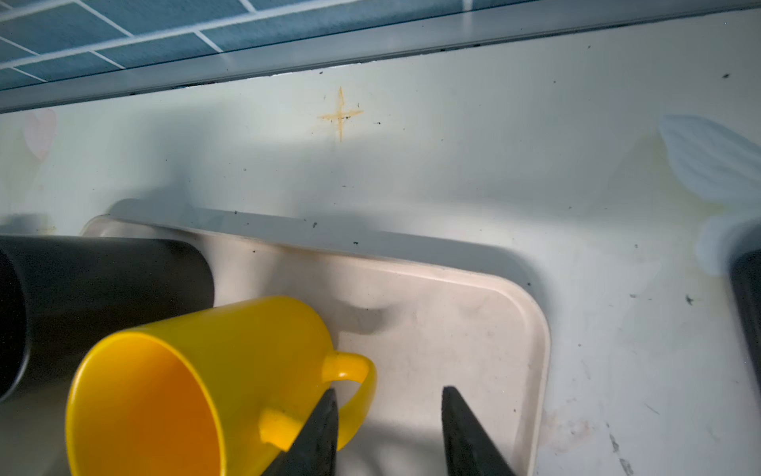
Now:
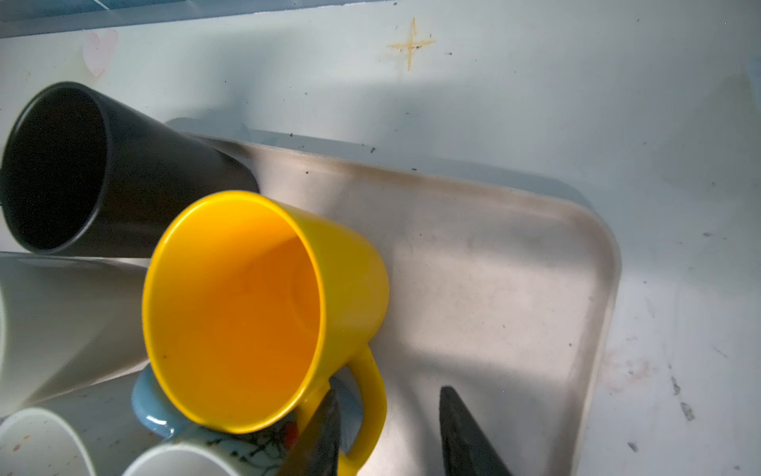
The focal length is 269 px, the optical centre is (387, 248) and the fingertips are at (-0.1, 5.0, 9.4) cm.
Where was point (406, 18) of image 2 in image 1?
[333, 88]
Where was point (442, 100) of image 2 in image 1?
[375, 170]
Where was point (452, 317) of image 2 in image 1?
[404, 388]
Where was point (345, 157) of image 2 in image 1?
[284, 240]
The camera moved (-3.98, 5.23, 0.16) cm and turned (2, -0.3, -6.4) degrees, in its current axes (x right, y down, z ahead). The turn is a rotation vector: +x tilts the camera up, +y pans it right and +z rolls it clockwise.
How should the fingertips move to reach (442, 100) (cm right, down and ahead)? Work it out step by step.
Match in image 1: (375, 170)
Lens distortion: small
With the camera's turn undone = (375, 170) rotated by (-2, 0.3, 6.4) degrees = (385, 179)
Shift in y = 179 − 100 = 79 px
Pixels from centre = 179 − 248 = -69 px
Depth = (focal length × move down − pixels from centre × move ahead) ÷ shift = (269 × 5.23 − (-69) × 0.16) ÷ 79 = (1406.87 − (-11.04)) ÷ 79 = 1417.91 ÷ 79 = 17.9 cm
Right of the camera ≈ 3.7 cm
Down from the camera ≈ -9.2 cm
Offset = (right, down, depth) − fingertips = (3.7, -9.2, 17.9) − (-0.1, 5.0, 9.4) = (3.8, -14.2, 8.5) cm
Between the fingers? no
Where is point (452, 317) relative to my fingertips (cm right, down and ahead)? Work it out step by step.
Match in image 1: (404, 388)
Lens distortion: small
With the camera's turn undone = (404, 388) rotated by (-2, 0.3, 6.4) degrees = (389, 401)
Shift in y = 401 − 317 = 84 px
Pixels from centre = 401 − 248 = 153 px
Depth = (focal length × move down − pixels from centre × move ahead) ÷ shift = (269 × 5.23 − 153 × 0.16) ÷ 84 = (1406.87 − 24.48) ÷ 84 = 1382.39 ÷ 84 = 16.5 cm
Right of the camera ≈ 4.0 cm
Down from the camera ≈ 3.9 cm
Offset = (right, down, depth) − fingertips = (4.0, 3.9, 16.5) − (-0.1, 5.0, 9.4) = (4.1, -1.1, 7.1) cm
Between the fingers? no
